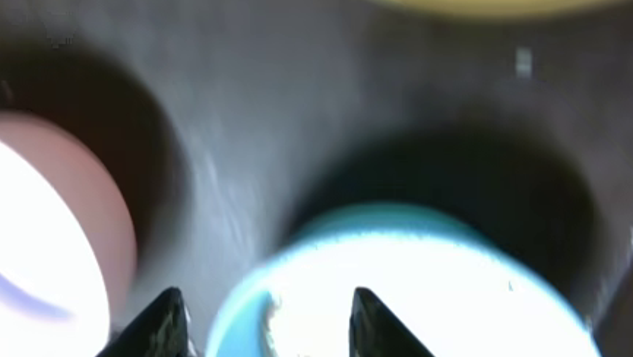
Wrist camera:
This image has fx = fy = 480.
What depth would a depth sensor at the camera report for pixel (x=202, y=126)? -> 17.7 cm
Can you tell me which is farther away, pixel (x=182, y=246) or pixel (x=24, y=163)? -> pixel (x=182, y=246)
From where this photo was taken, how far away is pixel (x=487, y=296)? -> 18.5 cm
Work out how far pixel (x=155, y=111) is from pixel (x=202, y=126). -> 1.9 cm
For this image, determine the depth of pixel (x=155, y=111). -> 17.7 cm
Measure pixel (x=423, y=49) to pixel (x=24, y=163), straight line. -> 13.4 cm
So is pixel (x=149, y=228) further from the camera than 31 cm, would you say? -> no
